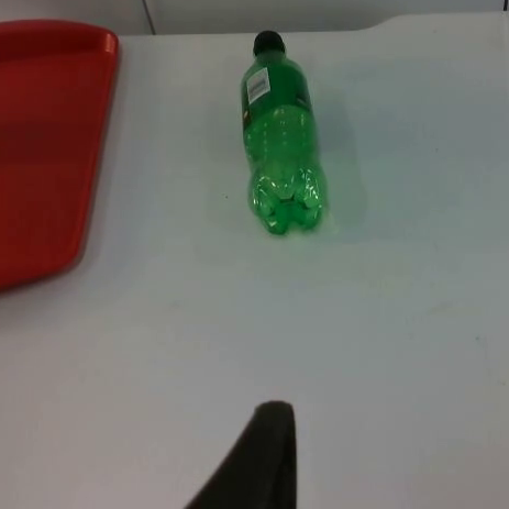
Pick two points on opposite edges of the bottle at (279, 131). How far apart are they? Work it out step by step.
Actual size ≈ 6.1 cm
Edge pixels: (243, 135), (314, 128)
Apparent size = √((314 − 243)² + (135 − 128)²) = 71 px
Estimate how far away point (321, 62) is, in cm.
69.6
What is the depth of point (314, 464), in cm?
40.9
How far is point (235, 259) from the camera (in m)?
0.53
